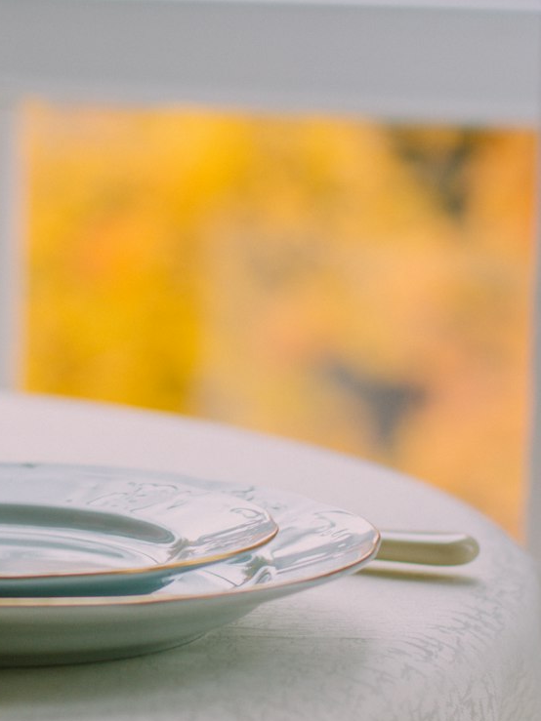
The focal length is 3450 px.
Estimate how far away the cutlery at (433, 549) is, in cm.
109.6
